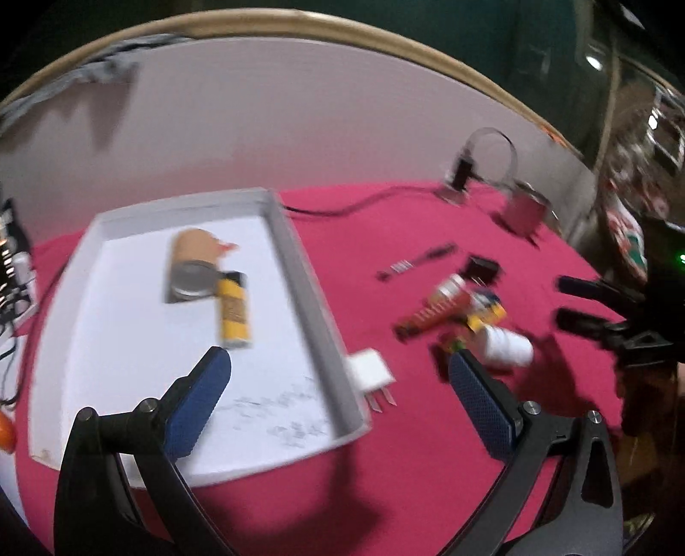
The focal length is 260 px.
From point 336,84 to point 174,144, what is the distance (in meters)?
0.25

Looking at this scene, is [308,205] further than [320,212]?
Yes

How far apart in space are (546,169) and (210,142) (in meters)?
1.19

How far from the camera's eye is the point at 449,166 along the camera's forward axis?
0.54 m

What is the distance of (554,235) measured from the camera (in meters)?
0.47

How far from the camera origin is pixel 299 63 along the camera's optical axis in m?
0.27

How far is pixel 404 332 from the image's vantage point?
227mm

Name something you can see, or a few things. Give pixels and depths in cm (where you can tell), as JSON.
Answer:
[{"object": "thin dark pen", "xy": [418, 260], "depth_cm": 30.8}, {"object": "white plug adapter", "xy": [371, 369], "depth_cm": 17.7}, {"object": "black cable", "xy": [343, 210]}, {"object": "white tray", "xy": [308, 274], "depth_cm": 21.7}, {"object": "red-and-white tube", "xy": [433, 306], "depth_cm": 23.1}]

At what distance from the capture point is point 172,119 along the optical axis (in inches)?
9.81

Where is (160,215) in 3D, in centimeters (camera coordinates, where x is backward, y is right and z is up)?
(-27.6, -22.9, 8.3)

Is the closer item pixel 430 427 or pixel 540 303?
pixel 430 427

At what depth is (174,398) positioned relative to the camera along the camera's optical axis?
0.07 m

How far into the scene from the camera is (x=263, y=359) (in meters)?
0.19

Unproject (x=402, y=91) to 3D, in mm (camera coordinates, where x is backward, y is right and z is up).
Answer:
(-366, 112, 331)

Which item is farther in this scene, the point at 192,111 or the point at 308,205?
the point at 308,205

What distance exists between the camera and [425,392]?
189mm

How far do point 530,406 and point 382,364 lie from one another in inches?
4.87

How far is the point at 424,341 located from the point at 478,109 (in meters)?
0.56
